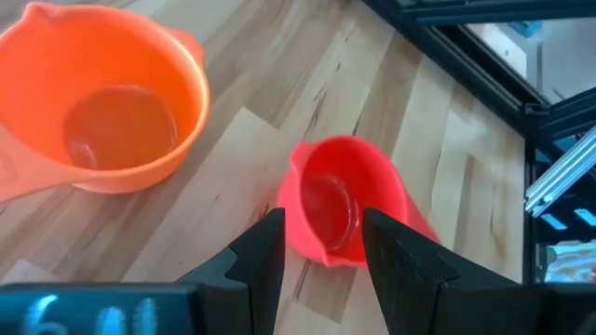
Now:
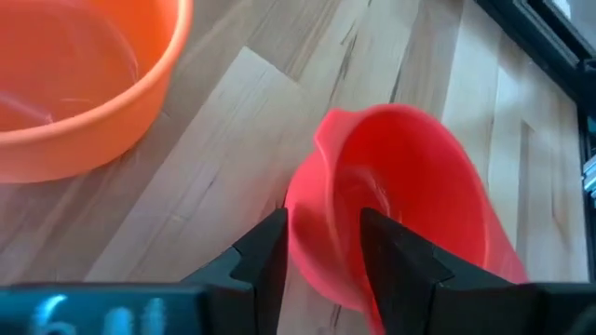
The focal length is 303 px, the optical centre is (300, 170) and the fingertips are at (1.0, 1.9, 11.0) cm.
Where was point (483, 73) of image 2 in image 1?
[434, 116]
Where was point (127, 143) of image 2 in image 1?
[166, 174]
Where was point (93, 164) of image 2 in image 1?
[144, 186]
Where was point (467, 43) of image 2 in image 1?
[421, 93]
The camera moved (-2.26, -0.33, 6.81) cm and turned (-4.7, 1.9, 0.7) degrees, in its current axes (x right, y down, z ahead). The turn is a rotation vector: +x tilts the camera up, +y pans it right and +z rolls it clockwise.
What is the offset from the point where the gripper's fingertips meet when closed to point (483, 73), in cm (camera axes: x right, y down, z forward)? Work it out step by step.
Match in image 1: (434, 116)
Lens distortion: small
Corrected for the turn = (434, 116) rotated by (4.7, -1.9, -0.7) degrees = (424, 89)
Disparity in x = 424 - 483 = -59 px
Pixels from centre = 424 - 300 = 124 px
Depth = (focal length × move right - pixels from centre × move ahead) / disparity = (303 × (-2.26) - 124 × 6.81) / (-59) = (-684.78 - 844.44) / (-59) = -1529.22 / (-59) = 25.9 cm
Right of the camera ≈ 15.9 cm
Down from the camera ≈ -8.5 cm
From the fingertips = (right, down, depth) - fingertips = (15.9, -8.5, 25.9) - (1.0, 1.9, 11.0) = (14.9, -10.4, 14.9) cm
Is that point where the fingertips would close? no
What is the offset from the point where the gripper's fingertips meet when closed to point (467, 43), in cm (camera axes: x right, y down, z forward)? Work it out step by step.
Match in image 1: (421, 93)
Lens distortion: small
Corrected for the turn = (421, 93) rotated by (4.7, -1.9, -0.7) degrees = (411, 66)
Disparity in x = 411 - 467 = -56 px
Pixels from centre = 411 - 300 = 111 px
Depth = (focal length × move right - pixels from centre × move ahead) / disparity = (303 × (-2.26) - 111 × 6.81) / (-56) = (-684.78 - 755.91) / (-56) = -1440.69 / (-56) = 25.7 cm
Right of the camera ≈ 14.4 cm
Down from the camera ≈ -11.0 cm
From the fingertips = (right, down, depth) - fingertips = (14.4, -11.0, 25.7) - (1.0, 1.9, 11.0) = (13.4, -12.9, 14.7) cm
Is that point where the fingertips would close? no
